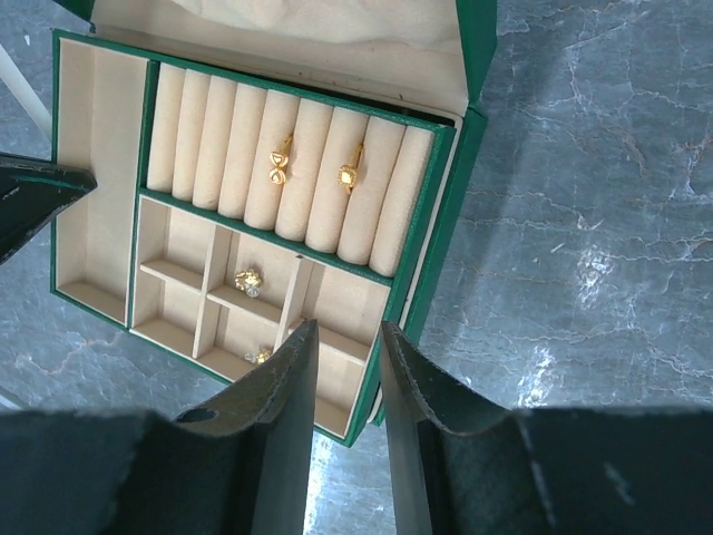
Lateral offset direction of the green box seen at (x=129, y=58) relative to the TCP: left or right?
left
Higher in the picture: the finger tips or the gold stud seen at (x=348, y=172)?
the gold stud seen at (x=348, y=172)
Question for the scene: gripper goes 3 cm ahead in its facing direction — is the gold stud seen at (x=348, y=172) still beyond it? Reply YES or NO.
YES
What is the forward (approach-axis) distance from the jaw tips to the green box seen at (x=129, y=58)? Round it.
roughly 16 cm
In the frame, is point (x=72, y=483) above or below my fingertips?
below
